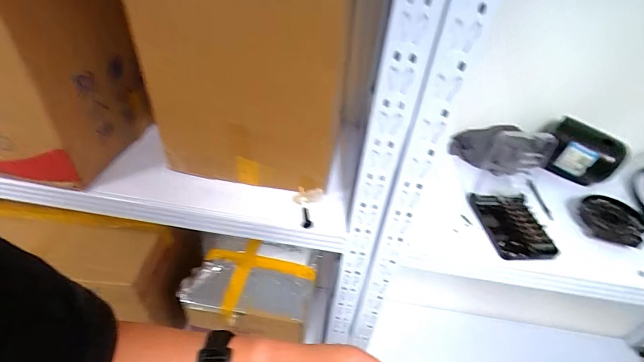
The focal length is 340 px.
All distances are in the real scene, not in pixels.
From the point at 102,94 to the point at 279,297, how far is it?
67.9cm

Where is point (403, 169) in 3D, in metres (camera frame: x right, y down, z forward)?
(0.120, -0.016, 0.500)

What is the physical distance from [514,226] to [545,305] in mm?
903

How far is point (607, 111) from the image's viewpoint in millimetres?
997

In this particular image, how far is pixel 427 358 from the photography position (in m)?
1.222

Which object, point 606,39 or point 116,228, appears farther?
point 116,228

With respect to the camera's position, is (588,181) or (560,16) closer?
(560,16)

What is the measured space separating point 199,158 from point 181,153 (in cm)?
3.5

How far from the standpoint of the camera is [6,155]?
58.1 centimetres

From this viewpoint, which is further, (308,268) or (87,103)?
(308,268)

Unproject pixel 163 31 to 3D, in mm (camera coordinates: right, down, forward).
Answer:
(-208, -195, 455)

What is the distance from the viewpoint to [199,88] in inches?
20.70

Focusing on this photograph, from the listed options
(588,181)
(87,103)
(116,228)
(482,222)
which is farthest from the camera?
(116,228)

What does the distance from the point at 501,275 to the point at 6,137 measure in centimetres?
86.9

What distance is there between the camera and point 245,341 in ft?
1.221

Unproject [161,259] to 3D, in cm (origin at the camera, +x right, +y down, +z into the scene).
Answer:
(-49.0, 24.3, 104.8)

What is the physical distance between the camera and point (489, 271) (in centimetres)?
61.2

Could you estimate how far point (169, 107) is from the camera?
1.983 feet

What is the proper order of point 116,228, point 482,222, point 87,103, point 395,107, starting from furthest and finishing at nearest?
point 116,228
point 482,222
point 87,103
point 395,107

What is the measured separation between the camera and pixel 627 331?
1286 millimetres

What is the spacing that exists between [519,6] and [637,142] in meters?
0.979

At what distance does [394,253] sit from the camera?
60.6 cm

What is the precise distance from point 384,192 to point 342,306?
0.342 meters
